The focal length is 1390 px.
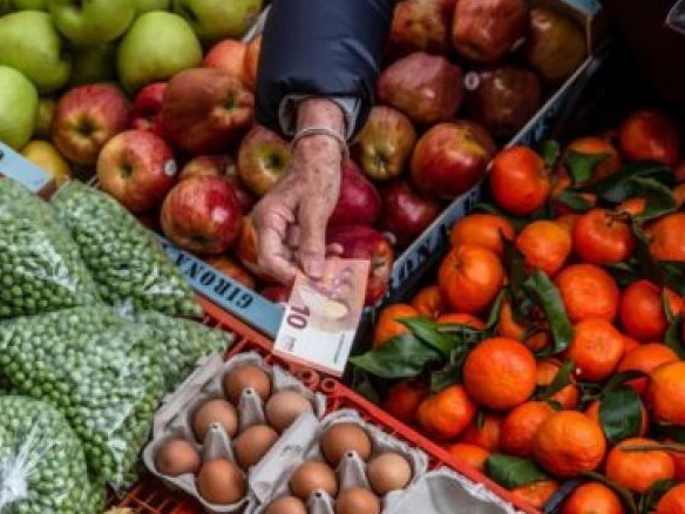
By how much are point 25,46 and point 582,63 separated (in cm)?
145

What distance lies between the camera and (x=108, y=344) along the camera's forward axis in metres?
2.63

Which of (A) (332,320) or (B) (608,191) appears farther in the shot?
(B) (608,191)

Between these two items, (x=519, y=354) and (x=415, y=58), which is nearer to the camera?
(x=519, y=354)

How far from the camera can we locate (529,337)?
10.1 ft

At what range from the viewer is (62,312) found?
2658 mm

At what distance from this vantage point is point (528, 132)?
3.52 meters

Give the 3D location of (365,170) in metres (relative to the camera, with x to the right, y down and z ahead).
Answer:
(0.06, -0.21, 3.46)

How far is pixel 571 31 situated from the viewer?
363 centimetres

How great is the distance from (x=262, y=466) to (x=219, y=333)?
40 centimetres

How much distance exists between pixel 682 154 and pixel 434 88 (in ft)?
2.09

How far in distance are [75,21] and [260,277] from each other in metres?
0.86

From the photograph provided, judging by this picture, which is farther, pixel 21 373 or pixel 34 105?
pixel 34 105

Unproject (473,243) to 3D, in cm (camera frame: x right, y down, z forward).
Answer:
(30, -3, 324)

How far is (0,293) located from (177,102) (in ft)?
2.81

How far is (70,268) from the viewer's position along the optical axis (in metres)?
2.73

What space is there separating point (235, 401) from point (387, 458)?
338 millimetres

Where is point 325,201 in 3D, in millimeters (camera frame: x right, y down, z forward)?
(-33, -107, 2687)

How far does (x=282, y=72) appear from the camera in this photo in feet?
9.13

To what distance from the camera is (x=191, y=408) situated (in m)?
2.76

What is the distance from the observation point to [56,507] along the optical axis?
8.03 feet
